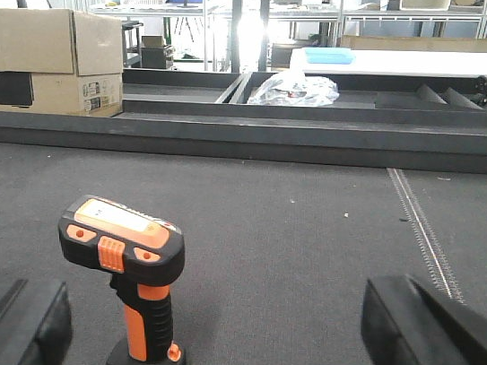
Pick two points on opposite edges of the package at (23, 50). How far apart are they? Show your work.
True span ≈ 22.7 cm
Endpoints: (22, 111), (24, 9)
Span in the image = √((24 − 22)² + (111 − 9)²) = 102 px
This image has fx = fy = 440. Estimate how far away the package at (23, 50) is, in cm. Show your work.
Depth = focal length × true span / span in the image = 440 × 22.7 / 102 = 97.9 cm
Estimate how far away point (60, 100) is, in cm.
102.1
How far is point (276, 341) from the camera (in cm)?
48.9
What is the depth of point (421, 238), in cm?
66.6
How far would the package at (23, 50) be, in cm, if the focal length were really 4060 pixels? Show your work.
Depth = focal length × true span / span in the image = 4060 × 22.7 / 102 = 903.5 cm
